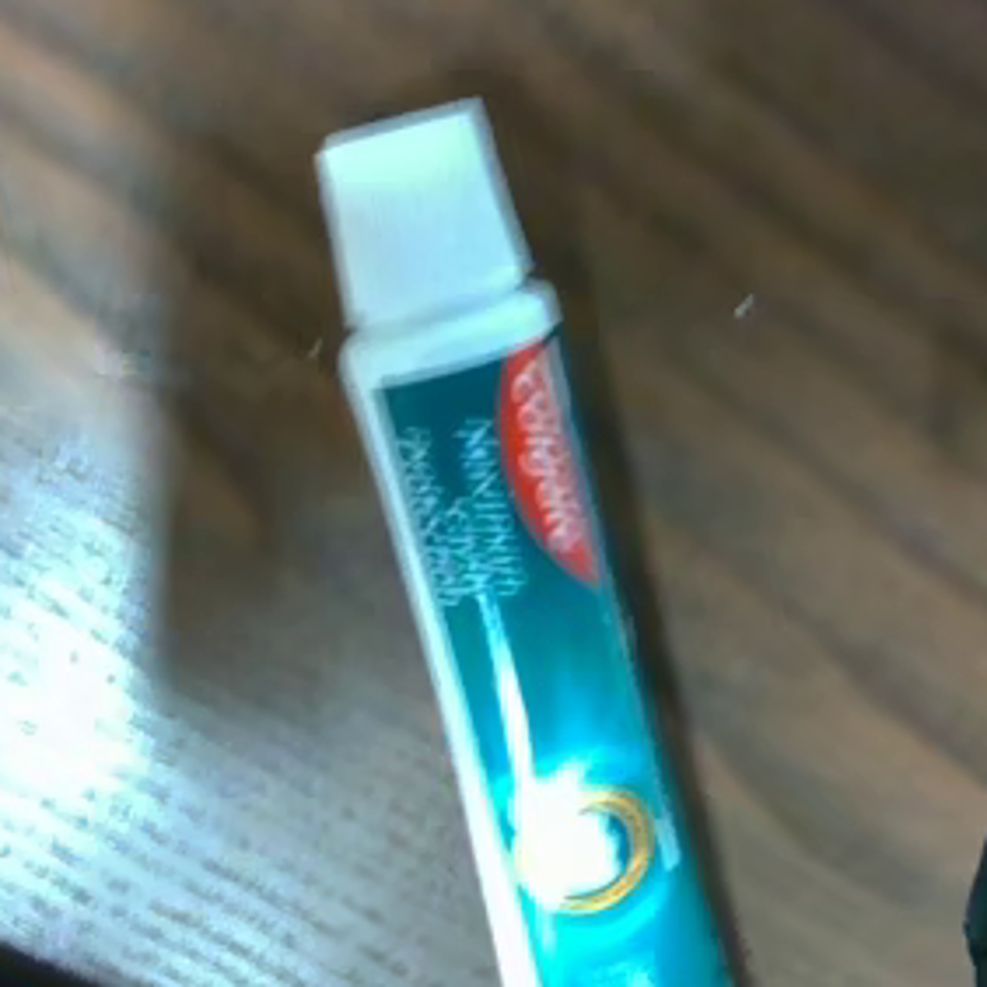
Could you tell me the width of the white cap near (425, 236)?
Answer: 1.7 cm
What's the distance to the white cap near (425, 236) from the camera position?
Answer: 10.8 cm
